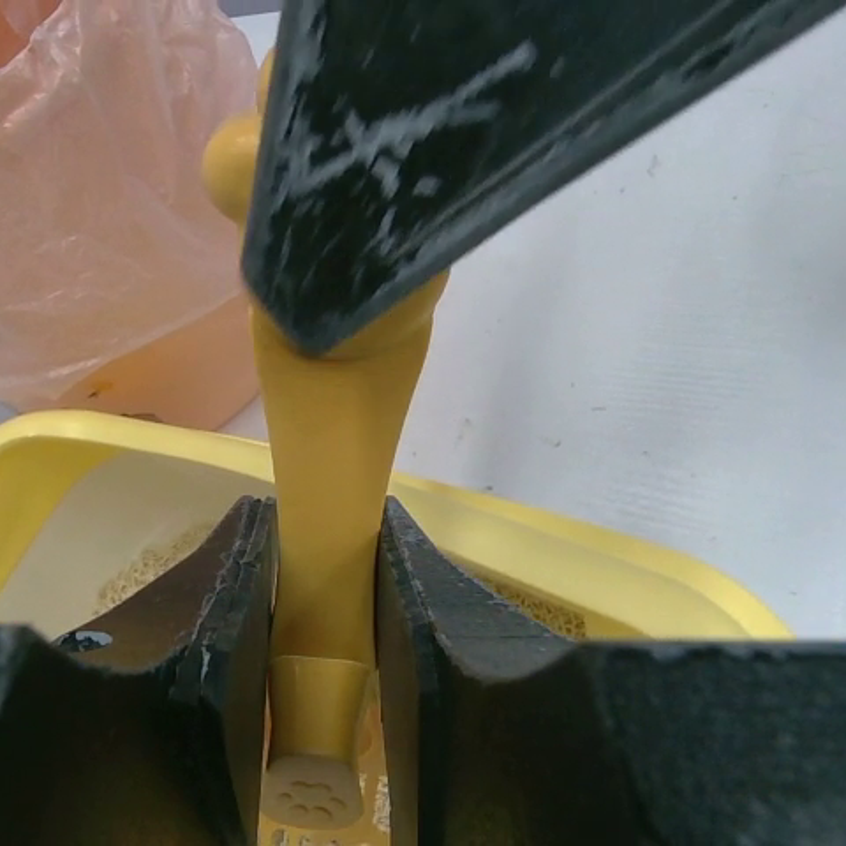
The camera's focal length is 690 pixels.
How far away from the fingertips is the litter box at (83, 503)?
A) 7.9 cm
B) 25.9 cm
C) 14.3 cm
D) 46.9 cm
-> B)
